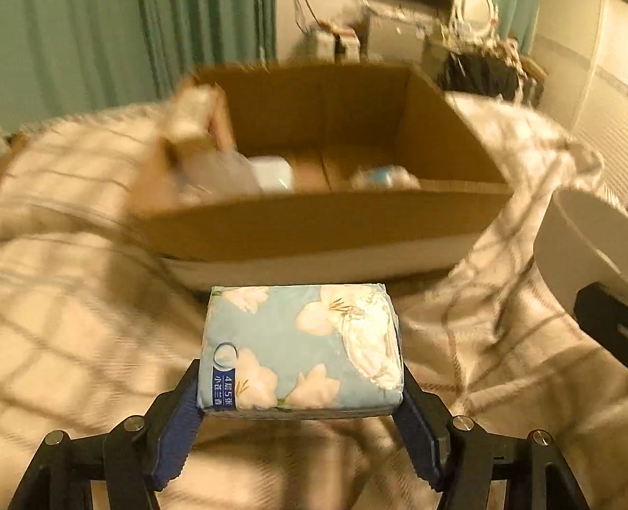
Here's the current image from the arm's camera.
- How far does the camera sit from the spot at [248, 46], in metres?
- Roughly 1.747 metres from the viewpoint.
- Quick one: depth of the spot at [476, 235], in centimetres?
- It's about 18.2 centimetres away.
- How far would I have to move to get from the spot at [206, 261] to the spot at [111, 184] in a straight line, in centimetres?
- roughly 14.2 centimetres
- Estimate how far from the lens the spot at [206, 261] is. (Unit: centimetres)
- 15.6 centimetres or so.
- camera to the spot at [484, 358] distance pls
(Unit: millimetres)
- Somewhere near 172 millimetres.
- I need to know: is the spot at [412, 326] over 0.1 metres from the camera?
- Yes.
